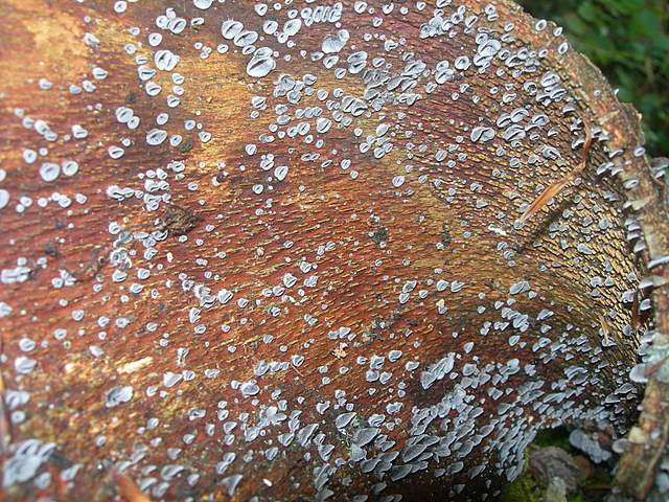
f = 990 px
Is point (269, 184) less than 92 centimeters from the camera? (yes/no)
yes
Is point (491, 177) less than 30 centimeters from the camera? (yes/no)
no
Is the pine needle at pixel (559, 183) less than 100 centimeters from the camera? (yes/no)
yes
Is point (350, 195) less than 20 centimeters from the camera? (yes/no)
no
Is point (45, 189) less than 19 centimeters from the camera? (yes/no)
no
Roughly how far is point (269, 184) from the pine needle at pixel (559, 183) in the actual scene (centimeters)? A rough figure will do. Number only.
12
